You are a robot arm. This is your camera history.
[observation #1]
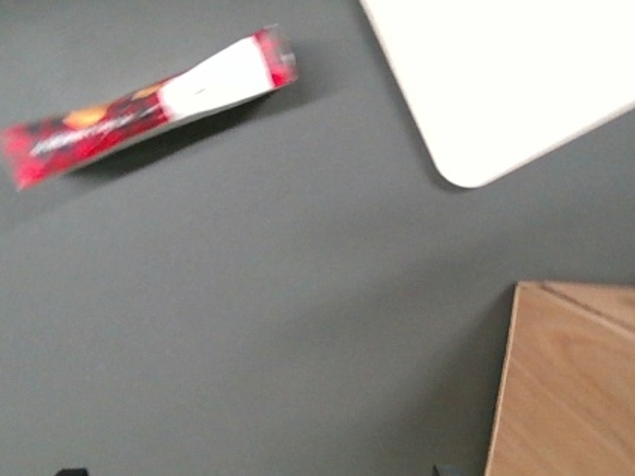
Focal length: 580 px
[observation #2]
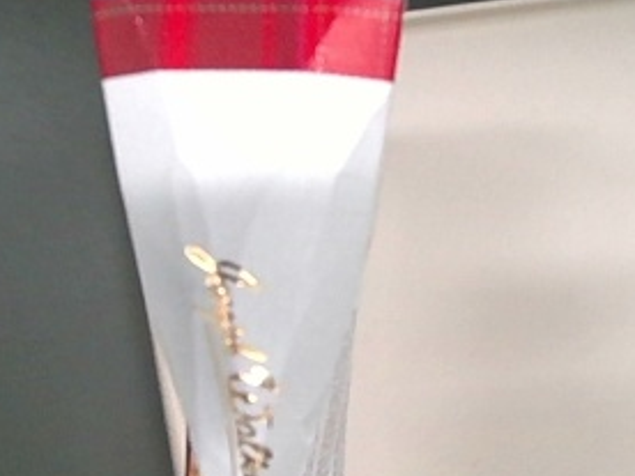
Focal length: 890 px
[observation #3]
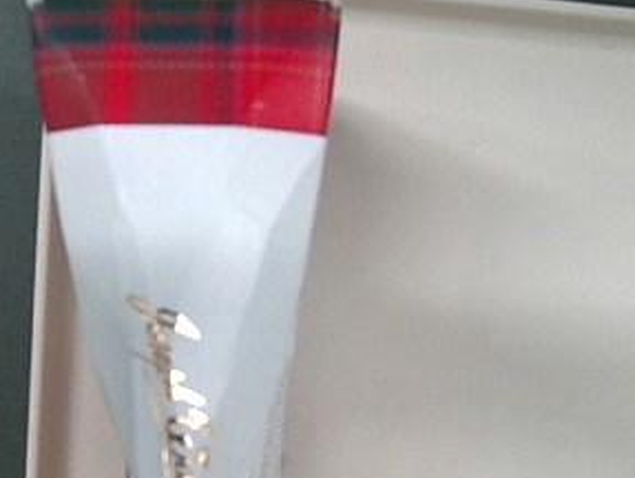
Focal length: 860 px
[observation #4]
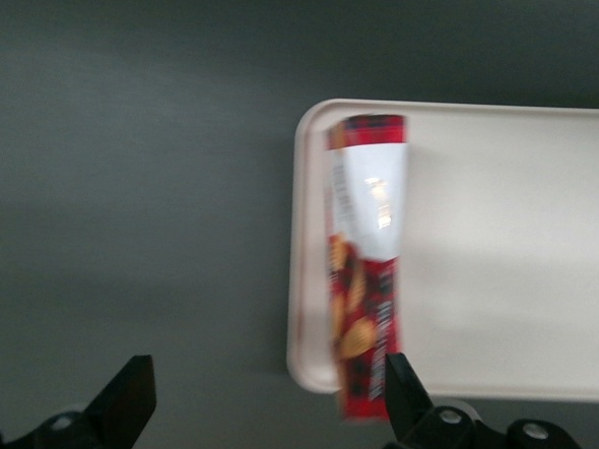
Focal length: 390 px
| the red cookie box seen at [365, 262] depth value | 28.3 centimeters |
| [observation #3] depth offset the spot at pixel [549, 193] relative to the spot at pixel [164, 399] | 12.4 centimeters |
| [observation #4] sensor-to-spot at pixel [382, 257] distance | 28.0 centimeters |
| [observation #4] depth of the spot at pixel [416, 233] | 35.4 centimeters |
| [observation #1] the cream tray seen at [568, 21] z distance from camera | 54.4 centimeters |
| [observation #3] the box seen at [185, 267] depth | 12.0 centimeters |
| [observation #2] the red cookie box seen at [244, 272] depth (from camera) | 12.2 centimeters |
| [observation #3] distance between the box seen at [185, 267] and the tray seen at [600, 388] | 16.4 centimeters |
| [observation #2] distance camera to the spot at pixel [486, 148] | 40.6 centimeters |
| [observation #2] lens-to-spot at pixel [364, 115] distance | 12.5 centimeters |
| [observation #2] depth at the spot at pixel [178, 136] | 12.4 centimeters |
